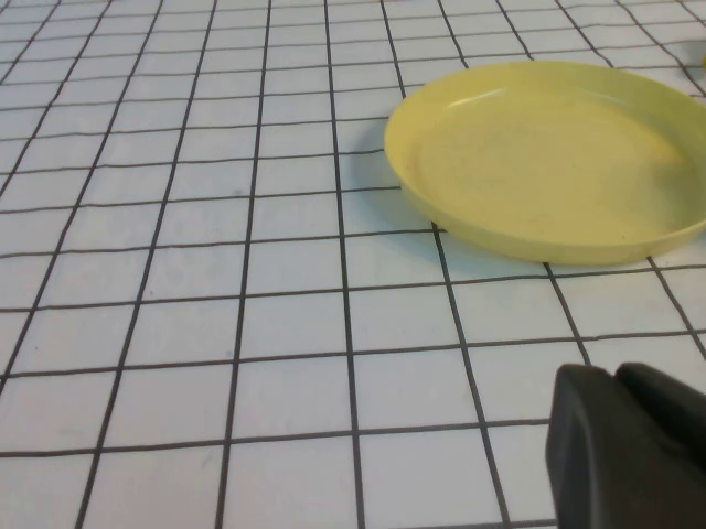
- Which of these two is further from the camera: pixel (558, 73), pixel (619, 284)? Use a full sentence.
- In this photo, of pixel (558, 73) and pixel (619, 284), the more distant one is pixel (558, 73).
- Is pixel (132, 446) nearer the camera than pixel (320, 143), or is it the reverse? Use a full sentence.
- Of pixel (132, 446) and pixel (320, 143), nearest the camera position is pixel (132, 446).
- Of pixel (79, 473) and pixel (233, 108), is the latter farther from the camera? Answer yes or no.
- Yes.
